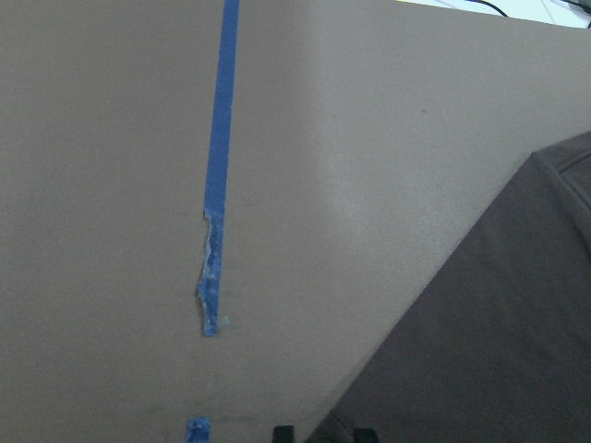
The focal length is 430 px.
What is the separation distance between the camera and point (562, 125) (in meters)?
0.28

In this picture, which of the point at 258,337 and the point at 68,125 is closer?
the point at 258,337

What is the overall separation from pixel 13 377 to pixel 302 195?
14.1 centimetres

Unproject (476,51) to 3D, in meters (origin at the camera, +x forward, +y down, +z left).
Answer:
(0.308, -0.124, -0.130)

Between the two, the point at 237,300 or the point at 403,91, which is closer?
the point at 237,300

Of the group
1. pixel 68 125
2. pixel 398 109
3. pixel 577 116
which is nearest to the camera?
pixel 68 125

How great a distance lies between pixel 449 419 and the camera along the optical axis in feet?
0.56

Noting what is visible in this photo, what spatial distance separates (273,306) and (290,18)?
8.08 inches

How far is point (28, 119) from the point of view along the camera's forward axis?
0.21 meters

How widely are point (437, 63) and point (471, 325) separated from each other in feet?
0.61

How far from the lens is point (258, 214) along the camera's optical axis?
0.21 meters

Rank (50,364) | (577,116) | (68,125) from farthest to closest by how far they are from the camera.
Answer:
(577,116) > (68,125) > (50,364)

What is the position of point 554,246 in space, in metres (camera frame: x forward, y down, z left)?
(0.225, 0.012, -0.136)

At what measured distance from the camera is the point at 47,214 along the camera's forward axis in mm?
190

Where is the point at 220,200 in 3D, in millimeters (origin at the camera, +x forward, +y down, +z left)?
(208, -11, 37)

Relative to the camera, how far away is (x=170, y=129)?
226mm

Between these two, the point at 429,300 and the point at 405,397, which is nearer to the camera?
the point at 405,397

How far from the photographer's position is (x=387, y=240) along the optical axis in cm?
21.1

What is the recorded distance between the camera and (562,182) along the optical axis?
0.25 m

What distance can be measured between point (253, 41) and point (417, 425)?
0.23 m

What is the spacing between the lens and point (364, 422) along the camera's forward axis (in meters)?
0.17

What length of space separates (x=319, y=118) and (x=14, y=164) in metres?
0.16

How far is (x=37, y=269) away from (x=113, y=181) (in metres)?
0.05
